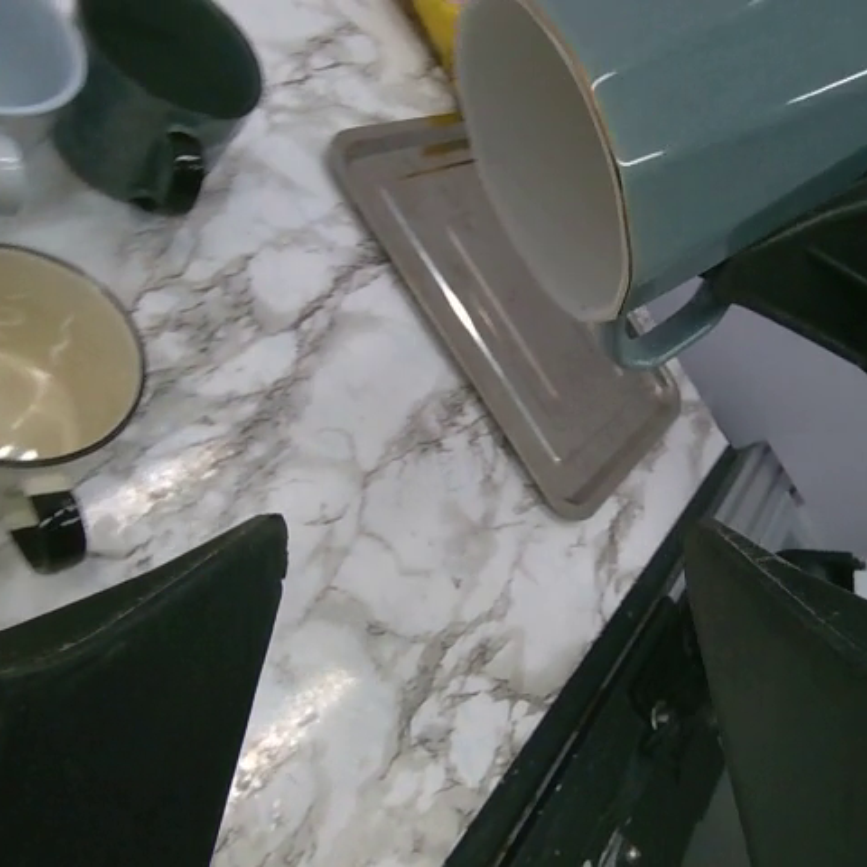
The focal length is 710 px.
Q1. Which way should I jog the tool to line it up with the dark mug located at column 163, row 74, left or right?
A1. left

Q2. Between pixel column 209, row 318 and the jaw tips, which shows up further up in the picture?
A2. pixel column 209, row 318

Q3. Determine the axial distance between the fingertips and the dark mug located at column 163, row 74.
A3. 325 mm

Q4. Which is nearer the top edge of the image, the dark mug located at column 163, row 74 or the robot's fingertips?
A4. the dark mug located at column 163, row 74

